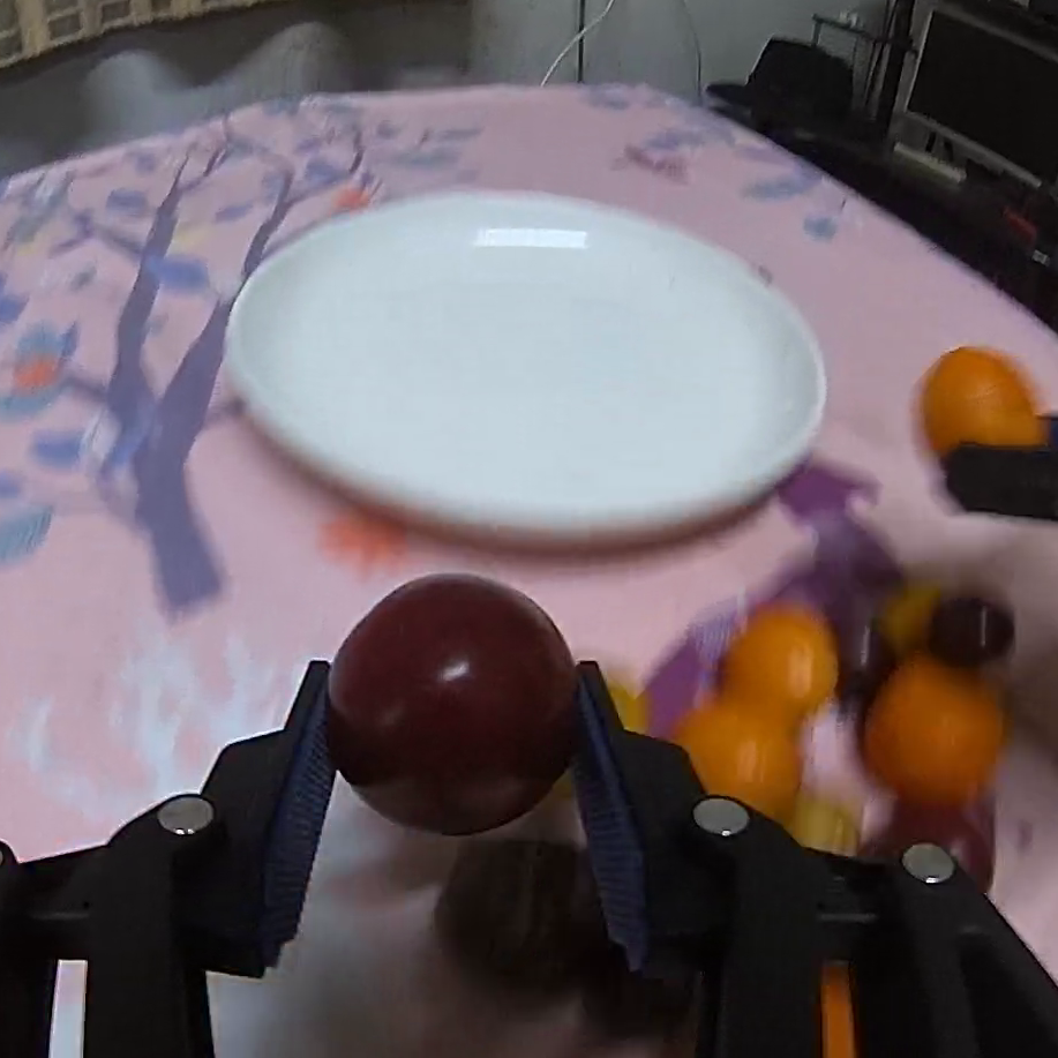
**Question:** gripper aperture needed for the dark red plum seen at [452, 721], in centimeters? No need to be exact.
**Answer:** 4

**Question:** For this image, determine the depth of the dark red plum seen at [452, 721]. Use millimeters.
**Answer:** 93

